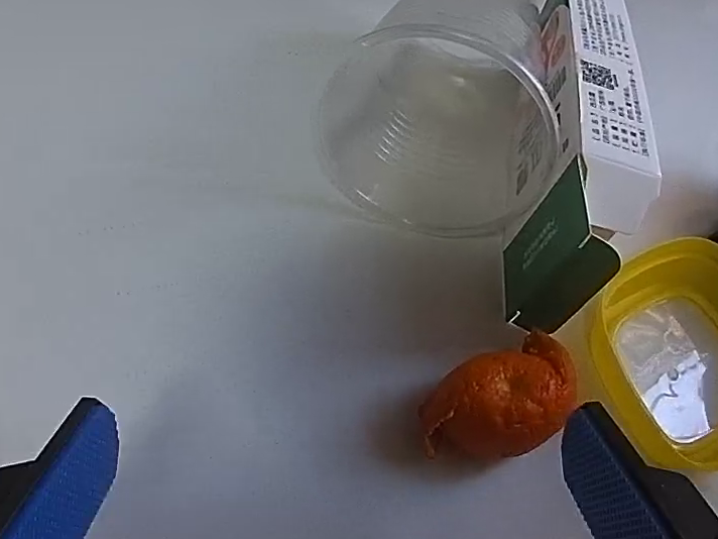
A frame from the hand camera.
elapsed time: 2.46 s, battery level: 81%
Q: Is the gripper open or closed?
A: It is open.
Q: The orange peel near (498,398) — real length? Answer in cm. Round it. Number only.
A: 4
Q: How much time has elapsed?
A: The elapsed time is 2.46 s.
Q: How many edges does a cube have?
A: Twelve edges
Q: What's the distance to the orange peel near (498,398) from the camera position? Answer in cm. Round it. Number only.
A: 14
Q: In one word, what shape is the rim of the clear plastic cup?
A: Round
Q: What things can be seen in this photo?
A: There is a clear plastic cup, an open carton, a wrinkled orange item that looks like peel, and a yellow-rimmed container on a white surface.
